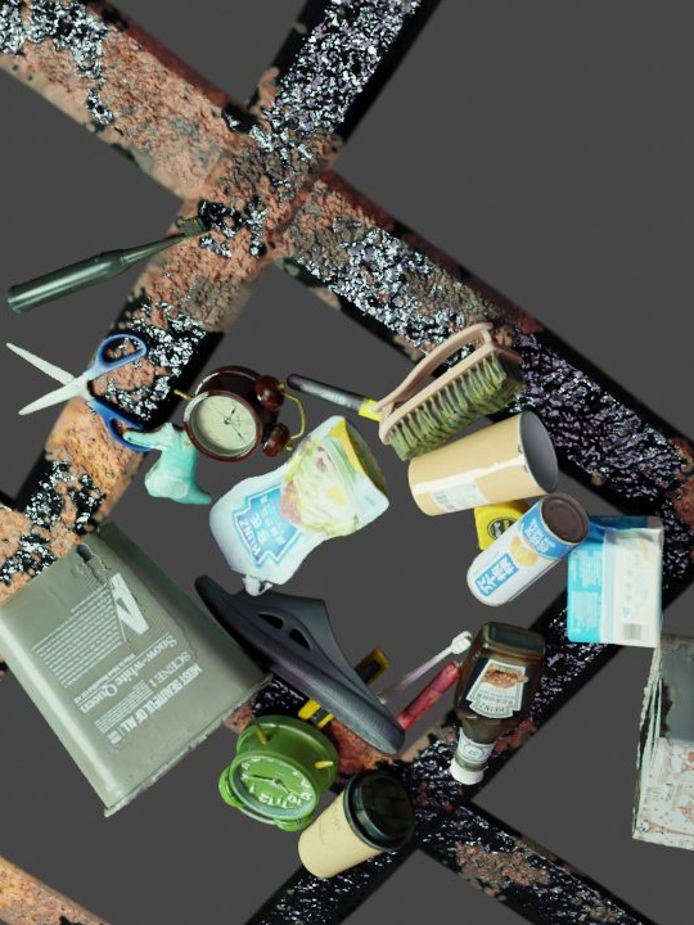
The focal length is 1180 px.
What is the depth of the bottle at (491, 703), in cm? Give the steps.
Opposite edges: (514, 625), (469, 785)
Physical size across the view ≈ 17.3 cm
Size in the image = sqrt((514 - 469)^2 + (785 - 625)^2) = 166 px
Distance = focal length * physical size / size in the image = 1180 * 17.3 / 166 = 123.0 cm
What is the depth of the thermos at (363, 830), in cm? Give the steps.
Opposite edges: (297, 848), (411, 798)
Physical size across the view ≈ 13.8 cm
Size in the image = sqrt((411 - 297)^2 + (848 - 798)^2) = 124 px
Distance = focal length * physical size / size in the image = 1180 * 13.8 / 124 = 131.3 cm
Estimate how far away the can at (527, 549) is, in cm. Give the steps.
Opposite edges: (474, 597), (580, 504)
Physical size across the view ≈ 13.0 cm
Size in the image = sqrt((580 - 474)^2 + (597 - 504)^2) = 141 px
Distance = focal length * physical size / size in the image = 1180 * 13.0 / 141 = 108.8 cm
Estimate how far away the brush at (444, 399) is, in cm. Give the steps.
Opposite edges: (380, 440), (509, 349)
Physical size across the view ≈ 14.2 cm
Size in the image = sqrt((509 - 380)^2 + (440 - 349)^2) = 158 px
Distance = focal length * physical size / size in the image = 1180 * 14.2 / 158 = 106.1 cm
